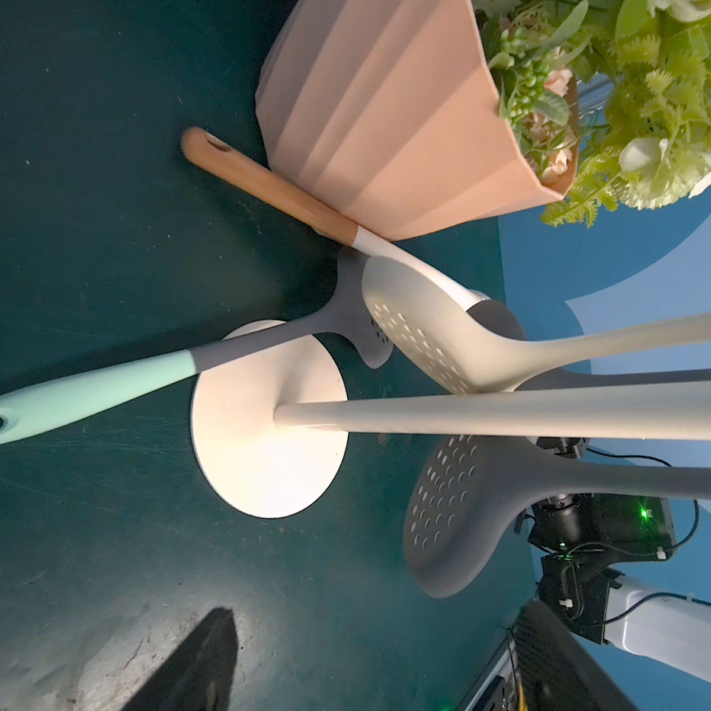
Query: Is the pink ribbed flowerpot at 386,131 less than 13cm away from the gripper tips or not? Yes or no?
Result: no
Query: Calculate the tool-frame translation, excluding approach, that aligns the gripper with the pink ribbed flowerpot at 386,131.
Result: right: 0.5cm, then up: 10.7cm
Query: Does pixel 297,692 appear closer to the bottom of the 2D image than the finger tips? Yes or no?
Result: yes
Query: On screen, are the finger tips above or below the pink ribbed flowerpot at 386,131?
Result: below
